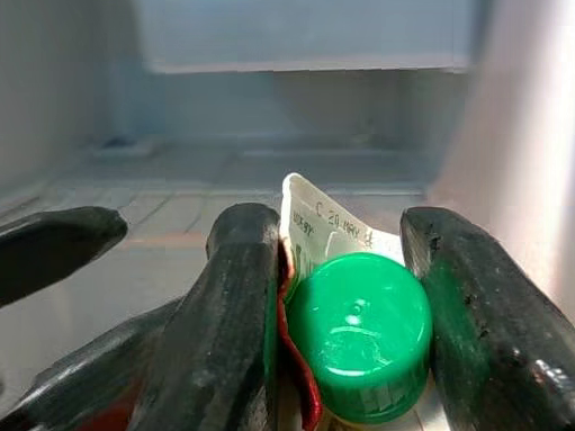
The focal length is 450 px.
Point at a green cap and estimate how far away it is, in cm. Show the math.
Pixel: (360, 316)
Edge pixels: (331, 260), (405, 411)
Apparent span = √((405 − 331)² + (411 − 260)²) = 168 px
True span ≈ 2.9 cm
Distance from the camera = focal length × true span ÷ apparent span = 450 × 2.9 ÷ 168 = 7.8 cm
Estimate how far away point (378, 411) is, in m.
0.08
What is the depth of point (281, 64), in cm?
22.8
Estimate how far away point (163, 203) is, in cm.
33.4
